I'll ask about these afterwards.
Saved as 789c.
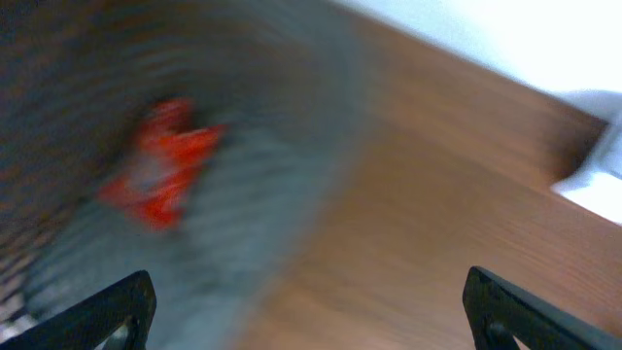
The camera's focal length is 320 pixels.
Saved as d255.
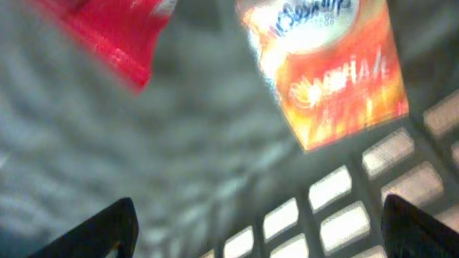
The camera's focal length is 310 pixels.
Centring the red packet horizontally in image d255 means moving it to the left.
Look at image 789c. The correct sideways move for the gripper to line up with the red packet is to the left.
